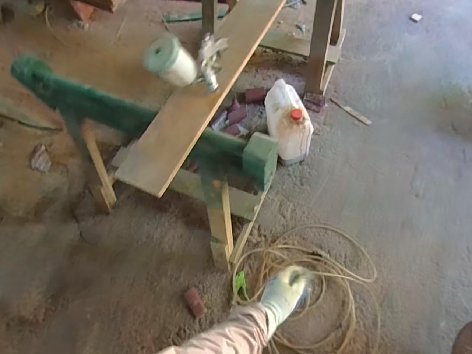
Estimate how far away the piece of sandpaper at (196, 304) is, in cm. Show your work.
Endpoints: (187, 289), (201, 316)
Actual size: about 13.2 cm
Size in pixels = sqrt((201 - 187)^2 + (316 - 289)^2) = 30 px
Focal length: about 290 px
Distance = focal length * actual size / size in pixels = 290 * 13.2 / 30 = 127.6 cm
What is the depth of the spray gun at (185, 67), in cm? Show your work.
Endpoints: (147, 47), (227, 47)
Actual size: about 20.2 cm
Size in pixels = 227 - 147 = 80 px
Distance = focal length * actual size / size in pixels = 290 * 20.2 / 80 = 73.2 cm
